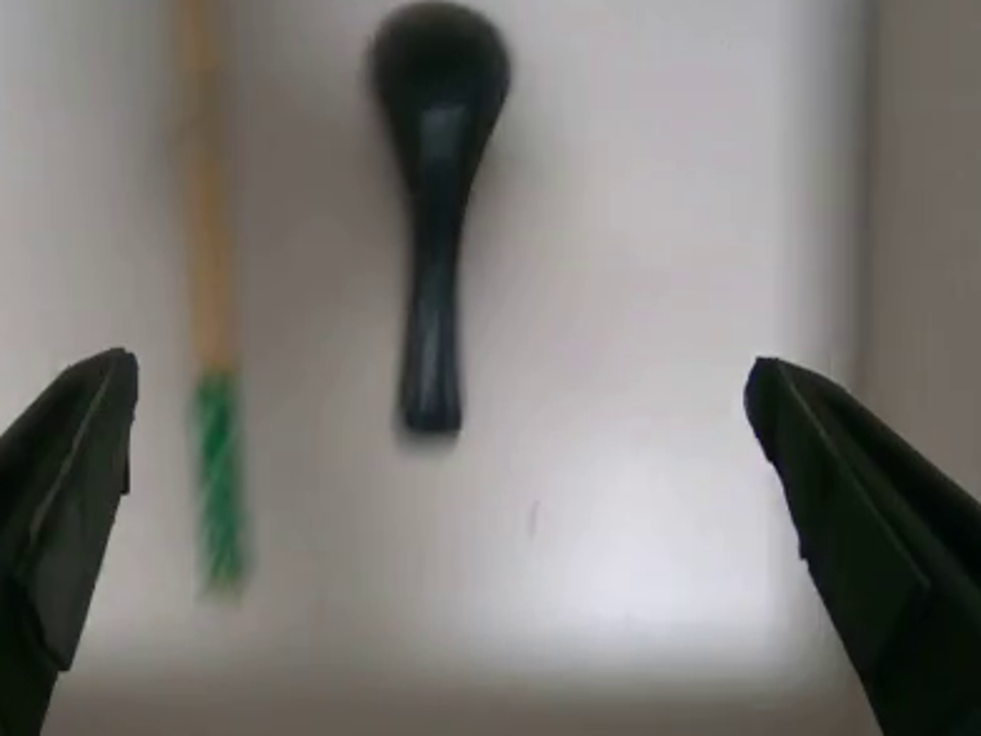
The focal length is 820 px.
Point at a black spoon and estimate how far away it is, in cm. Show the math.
Pixel: (436, 46)
Edge pixels: (441, 3), (441, 434)
Size in the image = 434 − 3 = 431 px
Actual size ≈ 13.6 cm
Depth = focal length × actual size ÷ size in the image = 820 × 13.6 ÷ 431 = 25.9 cm
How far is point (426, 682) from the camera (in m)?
0.26
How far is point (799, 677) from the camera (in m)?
0.26
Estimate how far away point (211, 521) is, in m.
0.27
